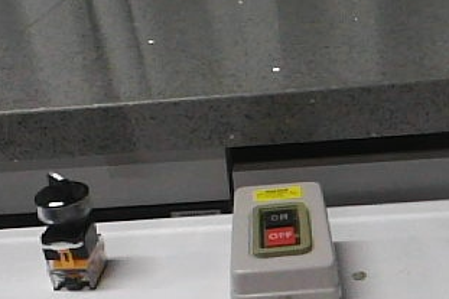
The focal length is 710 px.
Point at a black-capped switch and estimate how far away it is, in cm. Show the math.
Pixel: (71, 231)
Edge pixels: (55, 173), (82, 287)
Size in pixels = sqrt((82 - 55)^2 + (287 - 173)^2) = 117 px
Real size ≈ 7.6 cm
Depth = focal length * real size / size in pixels = 710 * 7.6 / 117 = 46.1 cm
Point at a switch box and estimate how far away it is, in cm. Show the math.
Pixel: (283, 262)
Edge pixels: (230, 266), (337, 258)
Size in pixels = sqrt((337 - 230)^2 + (266 - 258)^2) = 107 px
Real size ≈ 5.8 cm
Depth = focal length * real size / size in pixels = 710 * 5.8 / 107 = 38.5 cm
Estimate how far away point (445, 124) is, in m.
0.480
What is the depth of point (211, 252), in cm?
49.1
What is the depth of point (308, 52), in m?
0.558
